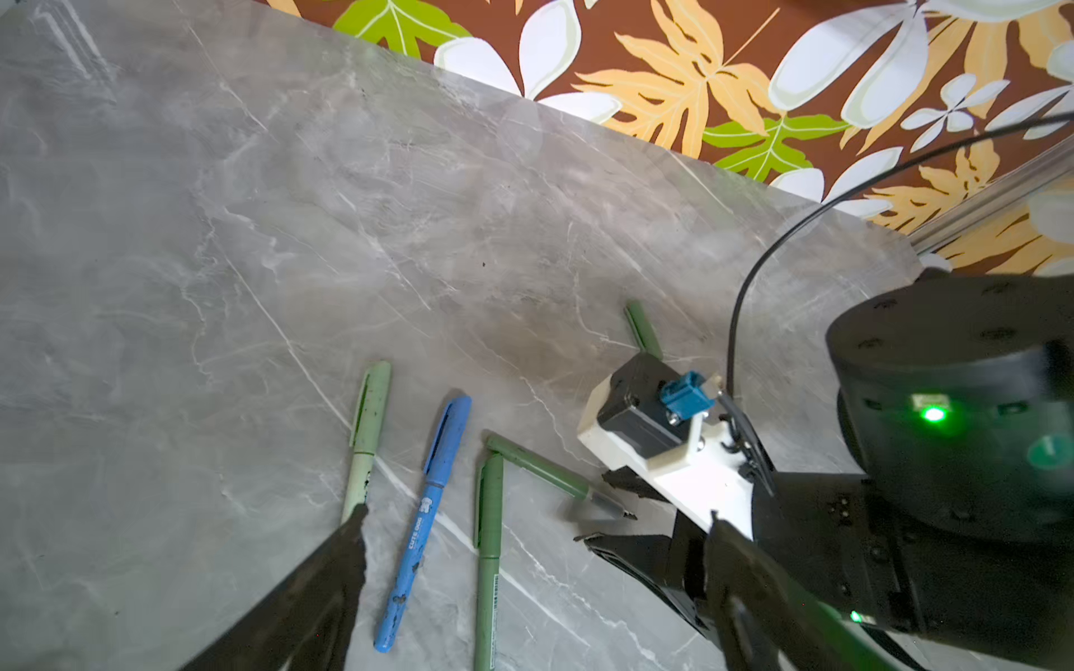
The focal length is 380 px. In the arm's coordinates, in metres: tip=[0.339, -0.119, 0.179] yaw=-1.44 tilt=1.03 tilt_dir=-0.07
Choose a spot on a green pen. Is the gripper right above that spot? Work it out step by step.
Green pen: pixel (550, 471)
Where the gripper would land: (441, 561)
Gap right in the image: about 0.072 m
Gap up in the image: about 0.053 m
Image right, in the arm's axes = (cos(yaw), sin(yaw)) = (cos(-1.44), sin(-1.44)) = (0.130, -0.991)
Image up, in the arm's axes = (-sin(yaw), cos(yaw)) = (0.991, 0.130)
Move = gap right * image right + gap up * image up = 0.072 * (0.130, -0.991) + 0.053 * (0.991, 0.130) = (0.062, -0.064) m
Target = tip + move = (0.339, -0.119) + (0.062, -0.064) = (0.401, -0.183) m
Distance to move = sqrt(0.062^2 + (-0.064)^2) = 0.089 m
Lined up (within 0.02 m)? 0.089 >= 0.02, so no
